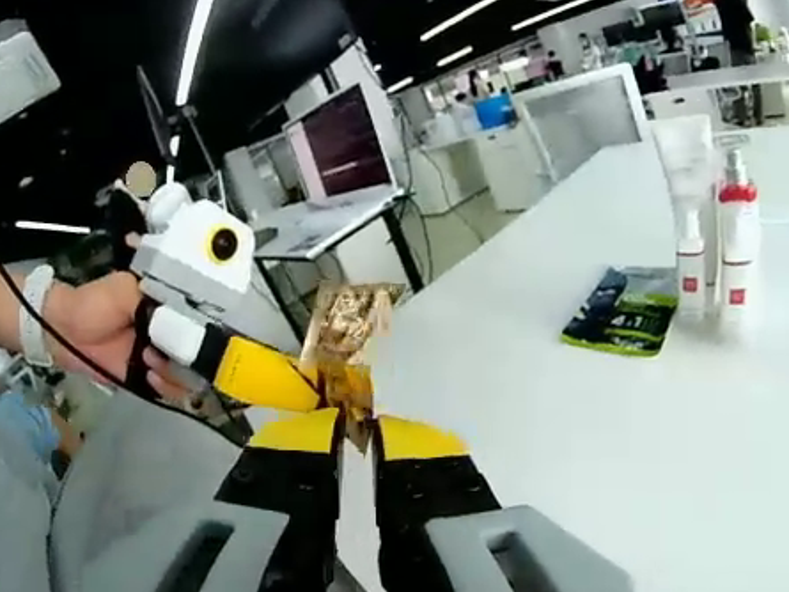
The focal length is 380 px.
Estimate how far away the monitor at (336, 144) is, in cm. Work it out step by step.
Real size ≈ 21.0 cm
Edges: (322, 103), (352, 190)
Size in the image = √((352 - 322)² + (190 - 103)²) = 92 px
Depth = focal length × real size / size in the image = 380 × 21.0 / 92 = 86.7 cm
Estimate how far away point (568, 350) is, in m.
0.312
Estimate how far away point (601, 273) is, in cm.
39.8
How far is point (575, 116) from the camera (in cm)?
101.5
